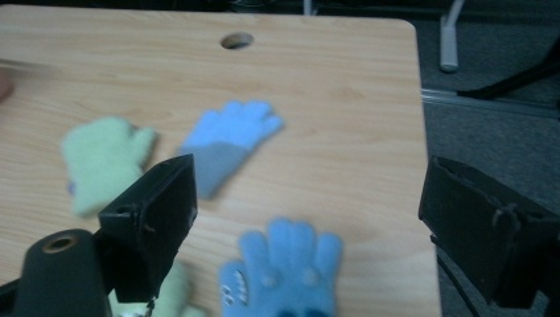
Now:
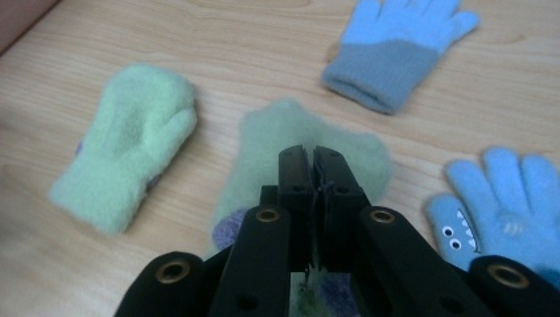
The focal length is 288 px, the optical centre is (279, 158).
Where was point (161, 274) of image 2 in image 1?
on the gripper
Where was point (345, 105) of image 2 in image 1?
hidden
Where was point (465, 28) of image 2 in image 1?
[271, 128]
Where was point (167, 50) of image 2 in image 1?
[49, 161]
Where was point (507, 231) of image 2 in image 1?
[266, 285]
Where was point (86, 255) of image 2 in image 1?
out of view
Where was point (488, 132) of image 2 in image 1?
[277, 206]
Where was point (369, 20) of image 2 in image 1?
[206, 127]
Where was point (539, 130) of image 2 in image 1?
[313, 201]
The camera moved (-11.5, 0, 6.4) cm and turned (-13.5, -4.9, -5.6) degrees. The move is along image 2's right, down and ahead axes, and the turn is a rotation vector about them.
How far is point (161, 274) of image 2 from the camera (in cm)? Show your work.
Match in image 1: it moves with the camera, so can't triangulate
Depth by eye ≈ 5.6 cm
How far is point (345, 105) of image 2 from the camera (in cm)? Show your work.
Match in image 1: hidden, so can't triangulate
Depth by eye ≈ 20.2 cm
